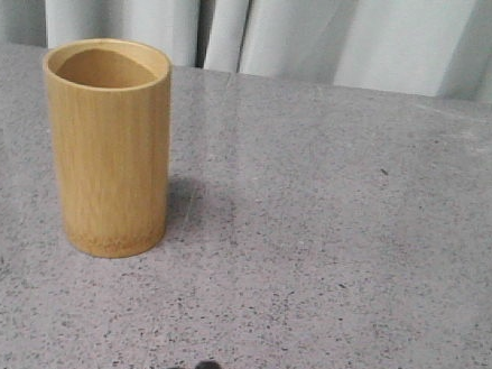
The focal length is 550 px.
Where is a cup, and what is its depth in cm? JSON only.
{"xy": [115, 100], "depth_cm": 32.0}
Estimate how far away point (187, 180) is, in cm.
48.5
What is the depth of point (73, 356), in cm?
33.0
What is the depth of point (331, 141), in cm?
55.2
